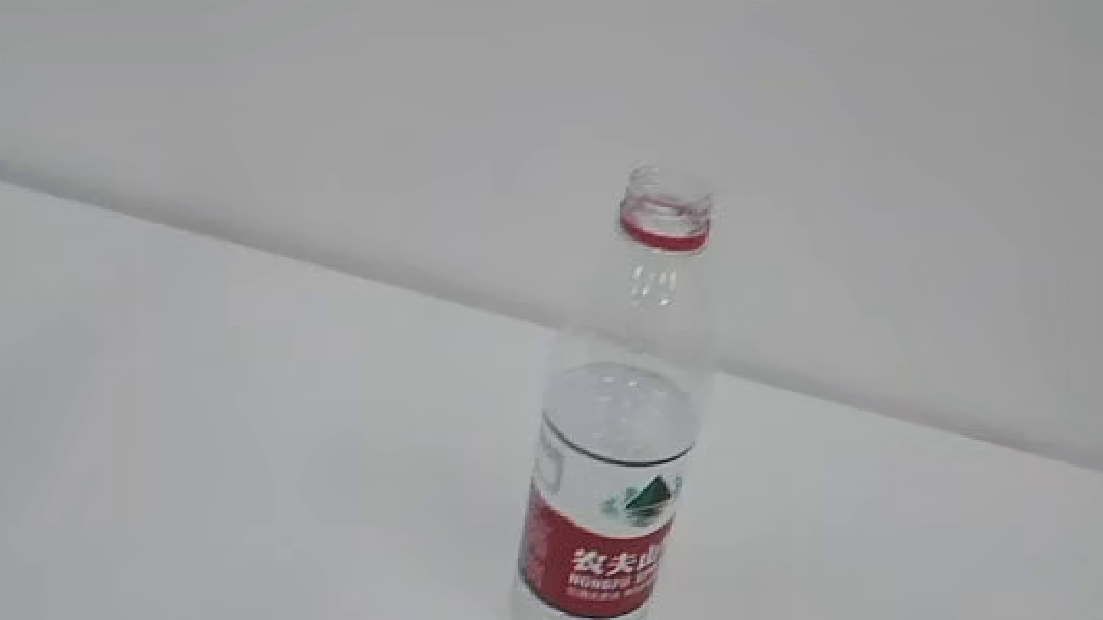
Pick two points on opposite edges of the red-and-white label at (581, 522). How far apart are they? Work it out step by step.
Physical size ≈ 5.7 cm
Edges: (529, 510), (664, 542)
Size in the image = √((664 - 529)² + (542 - 510)²) = 139 px
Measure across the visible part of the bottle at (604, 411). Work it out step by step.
Physical size ≈ 5.8 cm
Edges: (547, 396), (695, 435)
Size in the image = √((695 - 547)² + (435 - 396)²) = 153 px
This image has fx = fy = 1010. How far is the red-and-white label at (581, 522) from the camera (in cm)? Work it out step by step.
Depth = focal length · physical size / size in the image = 1010 · 5.7 / 139 = 41.4 cm
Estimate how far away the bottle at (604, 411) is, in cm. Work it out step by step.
Depth = focal length · physical size / size in the image = 1010 · 5.8 / 153 = 38.3 cm
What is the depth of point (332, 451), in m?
0.534
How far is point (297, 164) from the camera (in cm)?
64.8
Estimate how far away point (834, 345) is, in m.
0.654
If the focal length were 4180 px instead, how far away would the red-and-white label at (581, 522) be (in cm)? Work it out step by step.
Depth = focal length · physical size / size in the image = 4180 · 5.7 / 139 = 171.4 cm
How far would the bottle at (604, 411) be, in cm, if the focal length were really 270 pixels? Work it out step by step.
Depth = focal length · physical size / size in the image = 270 · 5.8 / 153 = 10.2 cm
